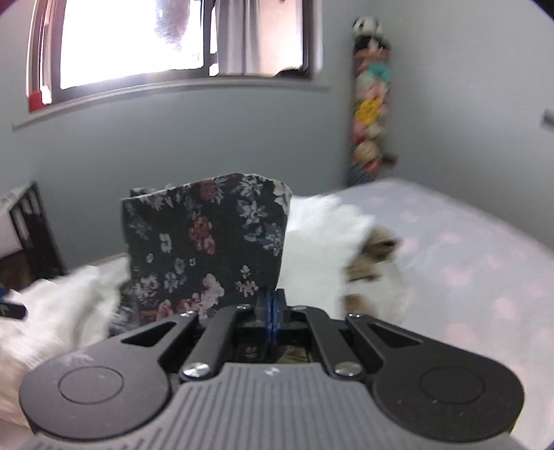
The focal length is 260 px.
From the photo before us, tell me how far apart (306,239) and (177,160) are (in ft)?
3.778

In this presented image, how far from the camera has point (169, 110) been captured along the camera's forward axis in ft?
3.753

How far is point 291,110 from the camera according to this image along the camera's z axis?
1.562m

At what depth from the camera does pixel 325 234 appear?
15.12 inches

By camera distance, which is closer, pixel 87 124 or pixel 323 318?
pixel 323 318

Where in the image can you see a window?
[139, 42]

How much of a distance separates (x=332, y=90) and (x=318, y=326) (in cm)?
198.5

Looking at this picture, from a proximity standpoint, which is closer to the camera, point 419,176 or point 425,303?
point 425,303

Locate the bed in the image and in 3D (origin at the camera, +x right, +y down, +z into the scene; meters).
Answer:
(467, 263), at (0.482, 0.078, 0.507)

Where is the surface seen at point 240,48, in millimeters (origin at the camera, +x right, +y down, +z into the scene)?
(-374, -1992, 2246)

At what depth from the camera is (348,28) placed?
4.882ft

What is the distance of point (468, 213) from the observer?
0.776 meters

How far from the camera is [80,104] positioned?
2.776ft

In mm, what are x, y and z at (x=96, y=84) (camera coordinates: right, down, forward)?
(-899, -743, 895)

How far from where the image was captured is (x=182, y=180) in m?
1.349

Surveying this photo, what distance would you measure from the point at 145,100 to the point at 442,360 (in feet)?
4.593

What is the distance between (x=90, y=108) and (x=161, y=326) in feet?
4.371

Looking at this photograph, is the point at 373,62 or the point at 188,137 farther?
the point at 373,62

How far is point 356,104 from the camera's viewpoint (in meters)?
1.775
